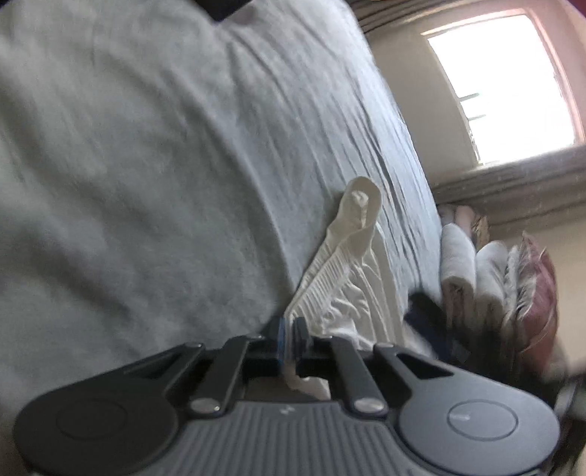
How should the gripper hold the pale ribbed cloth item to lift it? Pinch a fold gently and lift slowly.
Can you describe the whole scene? A dark gripper is at a pale, ribbed piece of fabric on a wide grey cloth surface. The view is tilted, with a bright window in a beige wall at the upper right. Some white, rolled-looking soft items and a pinkish one sit in the blurry background on the right.
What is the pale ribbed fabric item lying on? It is lying on a large grey fabric surface.
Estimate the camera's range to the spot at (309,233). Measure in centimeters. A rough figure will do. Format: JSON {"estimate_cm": 21}
